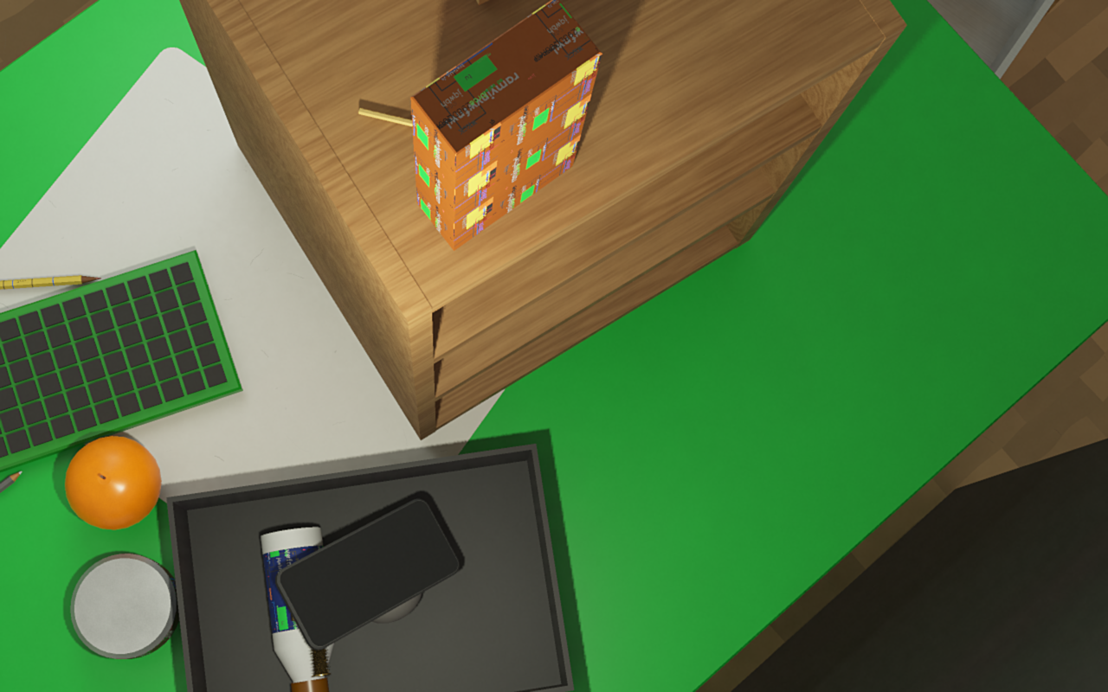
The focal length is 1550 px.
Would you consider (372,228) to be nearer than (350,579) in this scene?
Yes

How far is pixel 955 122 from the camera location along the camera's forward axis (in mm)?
1433

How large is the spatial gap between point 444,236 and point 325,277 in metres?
0.440

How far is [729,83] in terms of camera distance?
0.907 m

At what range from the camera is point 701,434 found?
4.456 ft

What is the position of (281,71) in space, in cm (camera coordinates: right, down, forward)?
(-15.6, -15.8, 88.9)

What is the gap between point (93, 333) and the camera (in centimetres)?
132.4

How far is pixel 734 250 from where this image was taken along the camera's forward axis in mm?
1393

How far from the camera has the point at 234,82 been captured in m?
1.038

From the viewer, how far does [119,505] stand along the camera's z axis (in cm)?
124.8

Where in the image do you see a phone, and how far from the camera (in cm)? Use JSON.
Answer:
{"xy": [366, 573], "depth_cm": 123.0}

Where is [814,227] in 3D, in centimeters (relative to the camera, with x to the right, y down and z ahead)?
(23.5, -10.7, 140.3)

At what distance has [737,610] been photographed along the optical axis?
1.330m

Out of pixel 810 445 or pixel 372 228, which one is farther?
pixel 810 445

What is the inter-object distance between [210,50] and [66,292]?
356mm

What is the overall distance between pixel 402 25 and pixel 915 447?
0.680 m

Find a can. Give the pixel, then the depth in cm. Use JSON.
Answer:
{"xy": [125, 606], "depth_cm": 126.1}

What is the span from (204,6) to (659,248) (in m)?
0.425

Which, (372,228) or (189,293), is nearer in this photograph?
(372,228)
